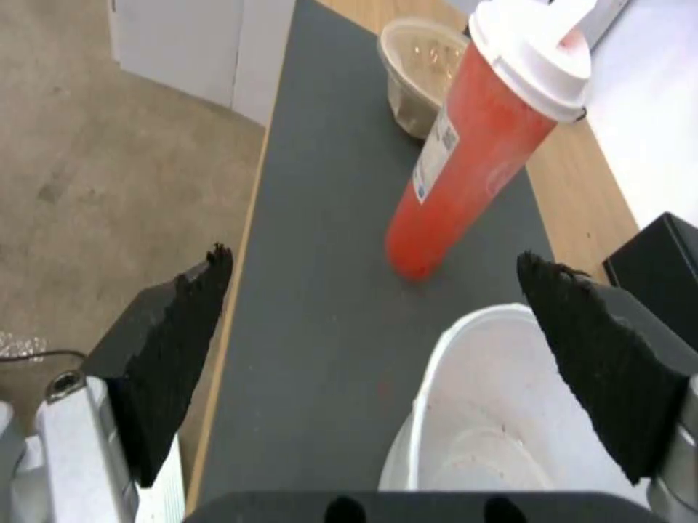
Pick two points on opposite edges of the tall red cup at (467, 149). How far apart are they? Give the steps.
Physical size: about 17.2 cm
Edges: (387, 256), (516, 84)
Size in pixels = sqrt((516 - 387)^2 + (256 - 84)^2) = 215 px
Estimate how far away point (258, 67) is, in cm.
132.3
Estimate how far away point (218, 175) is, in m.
1.268
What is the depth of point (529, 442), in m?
0.291
